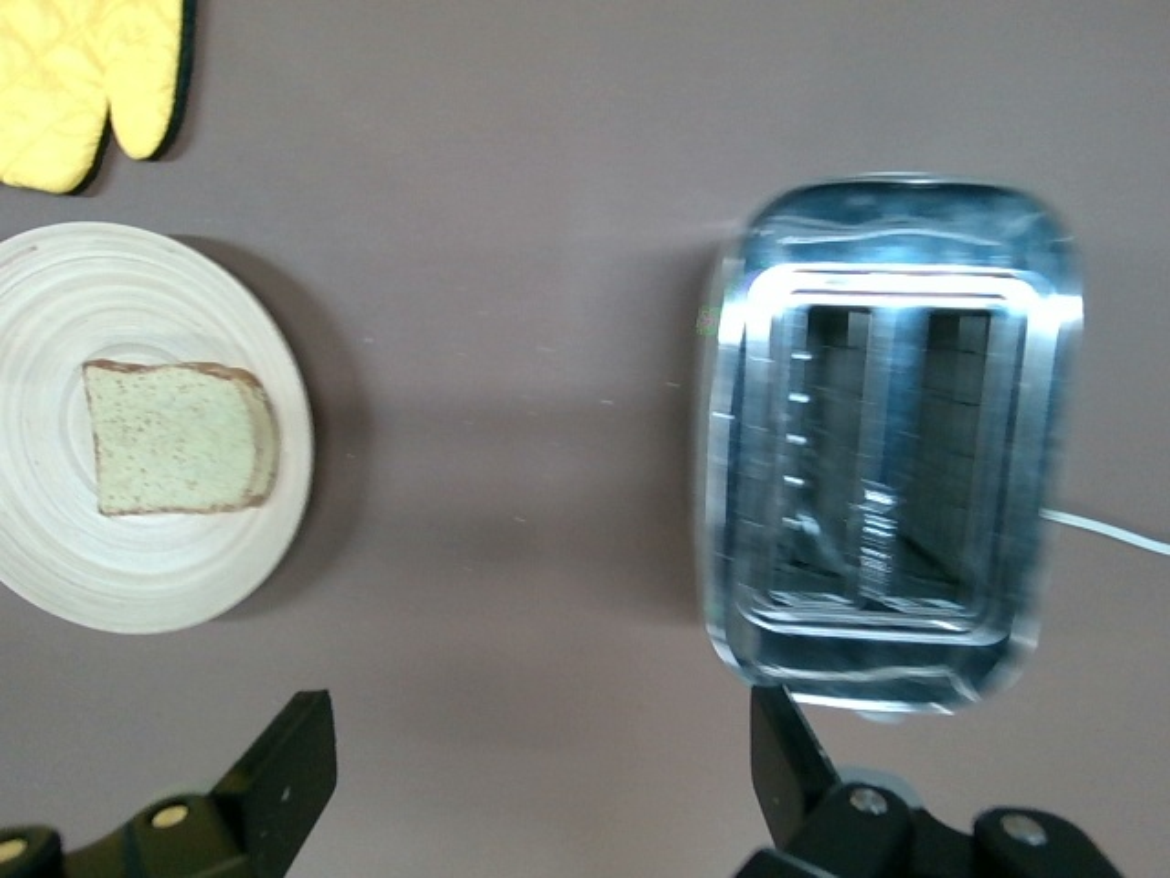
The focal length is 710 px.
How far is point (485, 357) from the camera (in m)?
0.51
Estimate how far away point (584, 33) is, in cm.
47.0
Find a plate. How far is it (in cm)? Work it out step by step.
Position in the image: (92, 291)
Edges: (156, 235), (156, 631)
Size in the image = 631 − 235 = 396 px
Actual size ≈ 29.9 cm
Depth = focal length × actual size / size in the image = 710 × 29.9 / 396 = 53.6 cm
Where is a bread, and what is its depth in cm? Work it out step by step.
Position in the image: (185, 430)
Edges: (179, 364), (183, 510)
Size in the image = √((183 − 179)² + (510 − 364)²) = 146 px
Actual size ≈ 11.0 cm
Depth = focal length × actual size / size in the image = 710 × 11.0 / 146 = 53.5 cm
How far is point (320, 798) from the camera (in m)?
0.14
